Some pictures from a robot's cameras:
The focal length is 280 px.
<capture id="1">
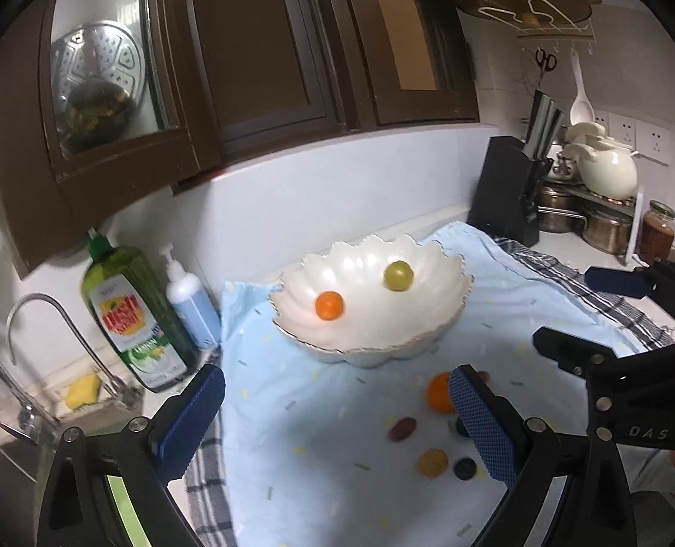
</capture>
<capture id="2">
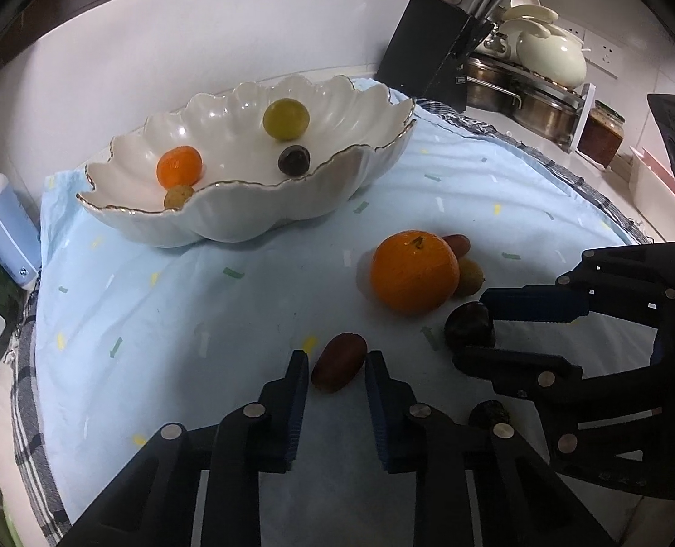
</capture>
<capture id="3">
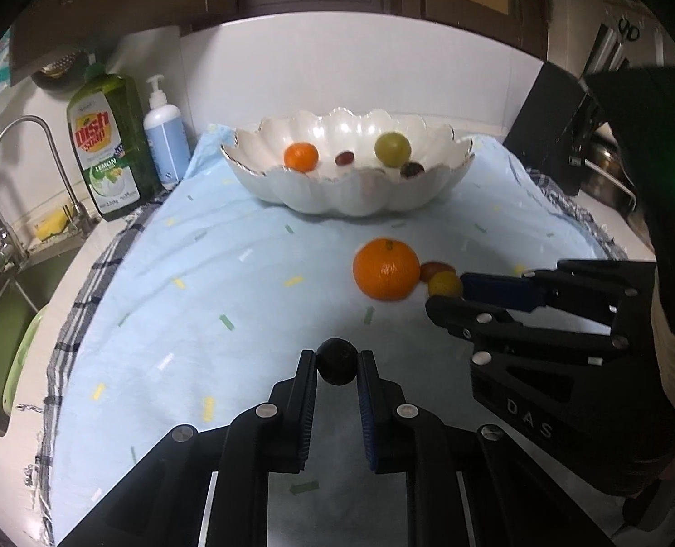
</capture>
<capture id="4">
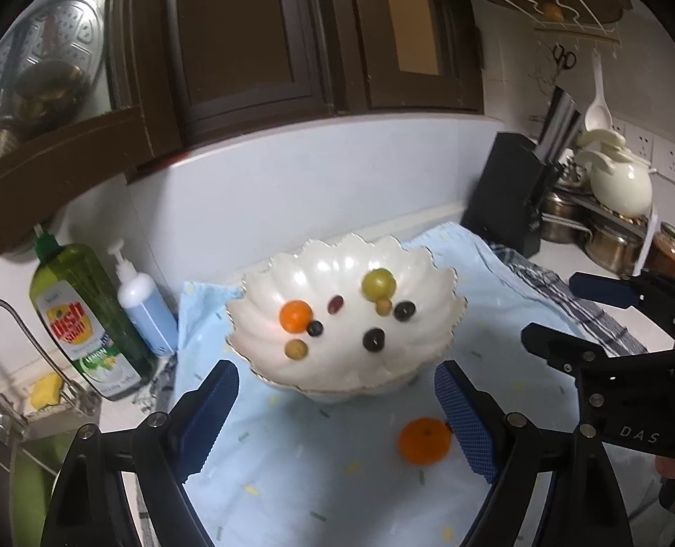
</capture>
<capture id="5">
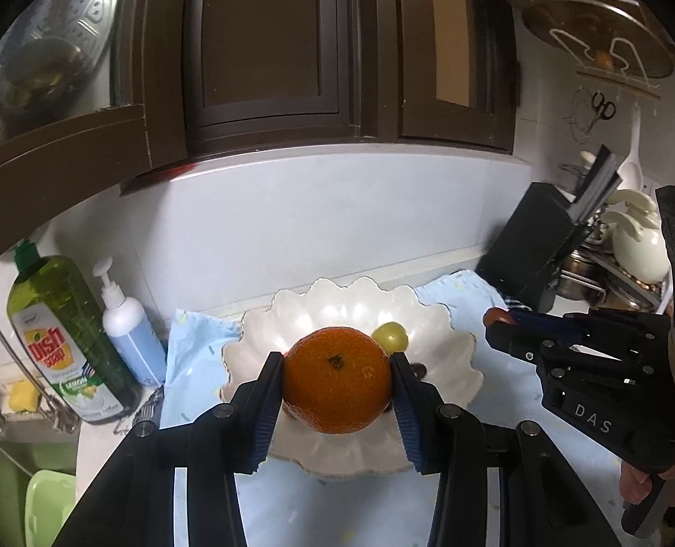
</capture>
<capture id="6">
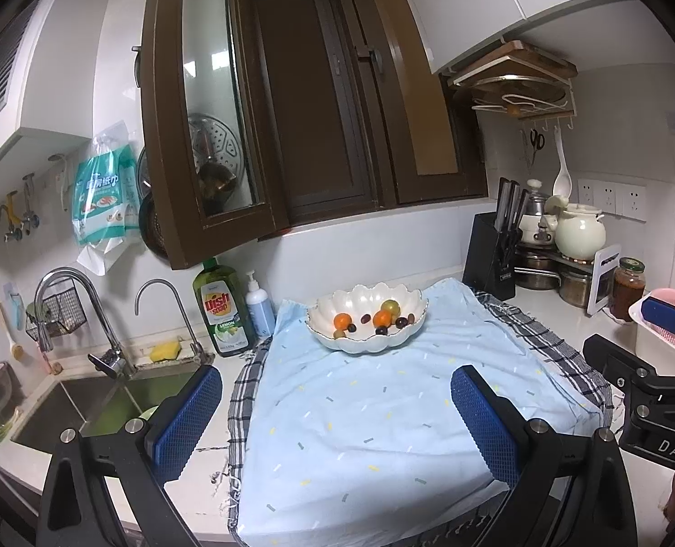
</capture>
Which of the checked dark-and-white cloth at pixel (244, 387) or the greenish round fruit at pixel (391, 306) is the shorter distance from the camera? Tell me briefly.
Closer: the checked dark-and-white cloth

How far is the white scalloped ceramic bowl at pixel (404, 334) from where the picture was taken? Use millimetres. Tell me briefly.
Around 525 millimeters.

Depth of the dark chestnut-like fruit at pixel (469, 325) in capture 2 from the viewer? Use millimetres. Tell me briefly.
It's 120 millimeters away.

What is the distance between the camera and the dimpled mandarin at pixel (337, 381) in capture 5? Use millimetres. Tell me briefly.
Close to 93 millimeters.

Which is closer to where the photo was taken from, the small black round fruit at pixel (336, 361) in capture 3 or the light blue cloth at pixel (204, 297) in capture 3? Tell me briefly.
That would be the small black round fruit.

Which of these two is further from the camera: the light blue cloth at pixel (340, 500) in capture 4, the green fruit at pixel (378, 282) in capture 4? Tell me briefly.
The green fruit sits farther back.

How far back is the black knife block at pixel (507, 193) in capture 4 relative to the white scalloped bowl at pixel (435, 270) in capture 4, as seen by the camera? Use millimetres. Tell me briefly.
Around 60 millimeters, I think.

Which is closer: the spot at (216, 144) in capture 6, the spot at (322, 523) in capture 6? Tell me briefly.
That would be the spot at (322, 523) in capture 6.

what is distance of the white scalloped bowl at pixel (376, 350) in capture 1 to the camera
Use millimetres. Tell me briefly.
Its depth is about 268 millimeters.

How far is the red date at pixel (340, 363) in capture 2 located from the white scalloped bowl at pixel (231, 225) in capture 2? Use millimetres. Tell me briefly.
Roughly 84 millimeters.

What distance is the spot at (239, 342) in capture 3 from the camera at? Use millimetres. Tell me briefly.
I'd say 169 millimeters.

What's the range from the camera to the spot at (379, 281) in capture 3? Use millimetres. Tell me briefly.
Approximately 179 millimeters.

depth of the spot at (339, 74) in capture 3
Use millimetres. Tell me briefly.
Approximately 361 millimeters.

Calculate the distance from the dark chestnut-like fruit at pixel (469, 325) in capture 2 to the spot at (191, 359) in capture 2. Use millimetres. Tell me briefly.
I get 140 millimeters.

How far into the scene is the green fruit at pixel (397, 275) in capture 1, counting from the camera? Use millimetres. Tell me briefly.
427 millimeters, roughly.

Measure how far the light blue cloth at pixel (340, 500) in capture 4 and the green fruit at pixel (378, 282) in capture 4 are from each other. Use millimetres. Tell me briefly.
Best guess: 268 millimeters.

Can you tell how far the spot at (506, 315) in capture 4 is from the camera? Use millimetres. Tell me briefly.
The spot at (506, 315) in capture 4 sits about 340 millimeters away.

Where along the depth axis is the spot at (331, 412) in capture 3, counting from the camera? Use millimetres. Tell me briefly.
About 135 millimeters.

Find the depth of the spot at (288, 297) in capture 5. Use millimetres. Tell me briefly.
About 379 millimeters.

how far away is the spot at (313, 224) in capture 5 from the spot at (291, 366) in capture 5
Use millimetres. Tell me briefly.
They're about 287 millimeters apart.

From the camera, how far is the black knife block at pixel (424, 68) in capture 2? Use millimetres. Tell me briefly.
That's 360 millimeters.

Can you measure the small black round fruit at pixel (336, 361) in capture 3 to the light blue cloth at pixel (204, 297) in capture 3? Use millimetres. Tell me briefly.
Roughly 132 millimeters.

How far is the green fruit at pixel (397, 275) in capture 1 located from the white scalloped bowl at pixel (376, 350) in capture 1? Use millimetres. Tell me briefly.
About 184 millimeters apart.

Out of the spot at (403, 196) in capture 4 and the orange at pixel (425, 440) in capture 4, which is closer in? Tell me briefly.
The orange at pixel (425, 440) in capture 4 is nearer the lens.

